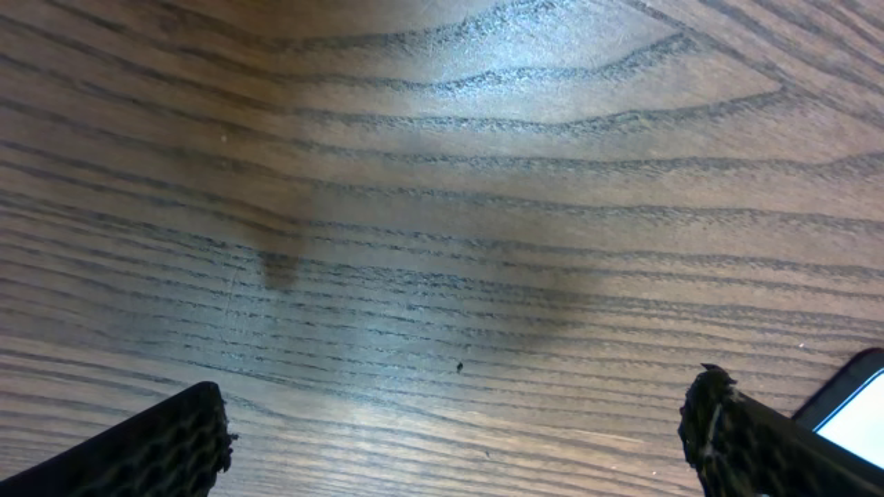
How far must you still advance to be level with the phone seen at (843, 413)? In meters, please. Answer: Looks like 0.048 m.
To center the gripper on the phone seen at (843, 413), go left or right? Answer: Right, that's it.
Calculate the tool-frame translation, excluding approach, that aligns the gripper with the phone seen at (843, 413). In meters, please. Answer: Move 0.146 m right and 0.052 m down.
